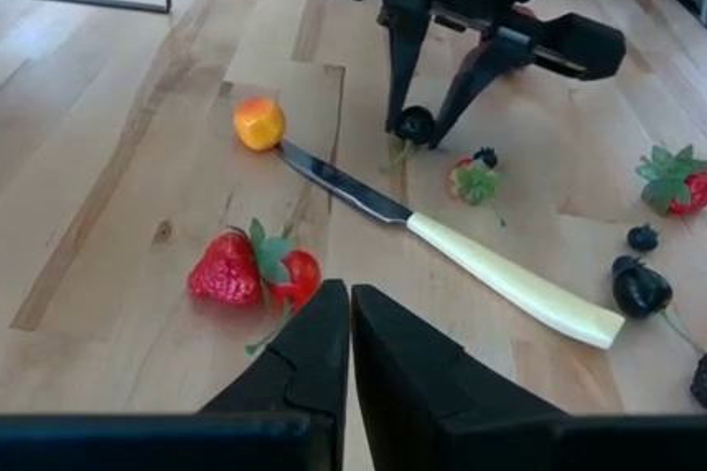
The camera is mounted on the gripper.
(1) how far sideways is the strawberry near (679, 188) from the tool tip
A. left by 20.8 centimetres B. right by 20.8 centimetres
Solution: B. right by 20.8 centimetres
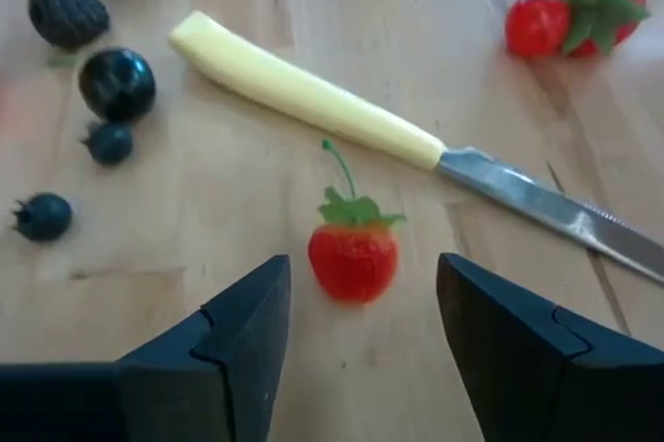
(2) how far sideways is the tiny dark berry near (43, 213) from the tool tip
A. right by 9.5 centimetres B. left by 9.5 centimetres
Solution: B. left by 9.5 centimetres
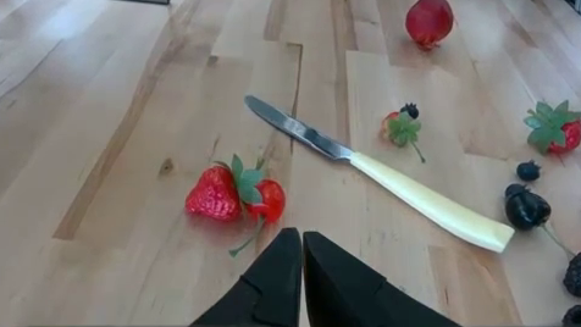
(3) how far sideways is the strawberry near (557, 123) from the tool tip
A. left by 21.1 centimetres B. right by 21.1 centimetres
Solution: B. right by 21.1 centimetres
